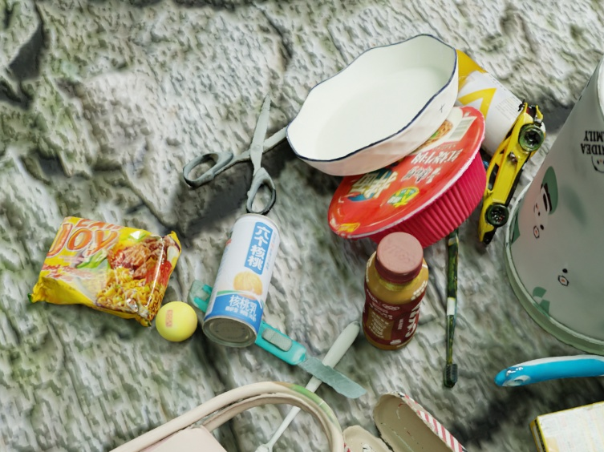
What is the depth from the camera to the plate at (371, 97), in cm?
80.0
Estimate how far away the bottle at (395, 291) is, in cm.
69.2
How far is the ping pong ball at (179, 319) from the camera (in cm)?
73.9
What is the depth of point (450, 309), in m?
0.772
